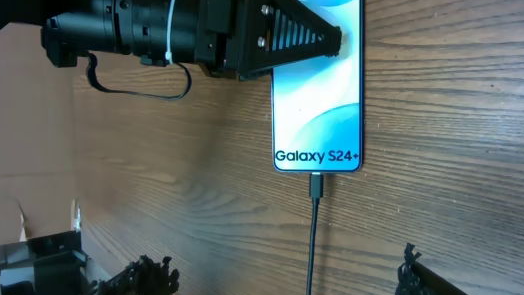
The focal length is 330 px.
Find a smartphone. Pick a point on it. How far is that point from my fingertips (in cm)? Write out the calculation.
Where the fingertips would meet: at (284, 277), depth ~ 9.5 cm
Smartphone: at (318, 84), depth ~ 27.9 cm
Ahead = object depth - fingertip depth = 27.9 - 9.5 = 18.4 cm
Right of the fingertips ~ 2.9 cm
Down from the fingertips ~ -9.9 cm
Distance = sqrt(ahead**2 + right**2 + down**2) = sqrt(18.4**2 + 2.9**2 + (-9.9)**2) = 21.1 cm
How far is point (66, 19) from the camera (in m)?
0.215
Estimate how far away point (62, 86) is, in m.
0.759
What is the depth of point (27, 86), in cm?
70.4
